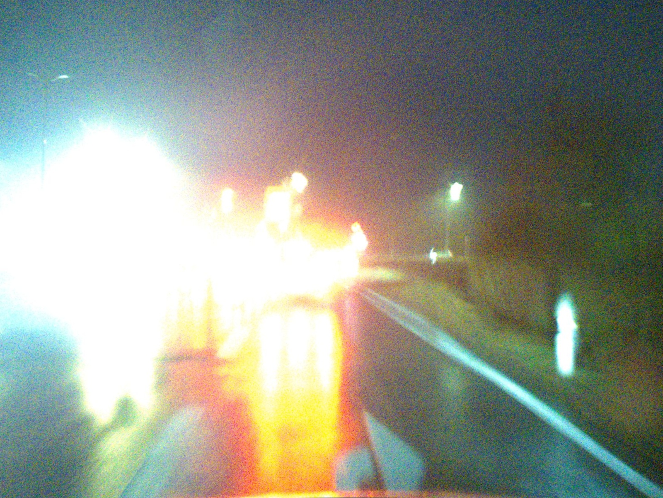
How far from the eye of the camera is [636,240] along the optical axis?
42.0ft

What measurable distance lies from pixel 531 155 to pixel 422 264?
54.0m

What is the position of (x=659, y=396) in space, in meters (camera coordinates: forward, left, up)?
(6.94, -3.44, -1.48)

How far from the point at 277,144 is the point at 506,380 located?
201 feet

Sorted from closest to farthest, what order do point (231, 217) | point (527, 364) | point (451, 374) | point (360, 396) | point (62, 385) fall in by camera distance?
point (360, 396)
point (62, 385)
point (451, 374)
point (527, 364)
point (231, 217)

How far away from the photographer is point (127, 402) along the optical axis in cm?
647

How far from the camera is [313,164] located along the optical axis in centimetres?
6767

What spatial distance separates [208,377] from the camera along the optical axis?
7588 millimetres

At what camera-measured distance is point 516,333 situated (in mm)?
12024

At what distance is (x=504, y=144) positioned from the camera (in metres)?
21.9

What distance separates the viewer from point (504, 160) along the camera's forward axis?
21800mm

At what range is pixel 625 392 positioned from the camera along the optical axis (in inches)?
278

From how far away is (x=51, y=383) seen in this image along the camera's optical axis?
24.0 ft

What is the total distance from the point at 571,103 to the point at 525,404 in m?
13.6

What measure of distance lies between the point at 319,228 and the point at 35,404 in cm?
6190

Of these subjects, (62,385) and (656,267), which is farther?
(656,267)

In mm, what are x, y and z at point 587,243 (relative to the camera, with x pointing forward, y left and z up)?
(13682, -5303, 107)

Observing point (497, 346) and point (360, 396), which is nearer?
point (360, 396)

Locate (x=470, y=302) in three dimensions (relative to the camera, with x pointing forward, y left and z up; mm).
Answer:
(20153, -4216, -1537)

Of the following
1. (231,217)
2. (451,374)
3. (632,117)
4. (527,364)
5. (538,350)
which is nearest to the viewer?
(451,374)

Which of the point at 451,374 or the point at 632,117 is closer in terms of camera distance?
the point at 451,374

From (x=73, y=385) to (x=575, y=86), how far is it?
50.4 feet

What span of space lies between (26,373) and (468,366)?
5.31 m
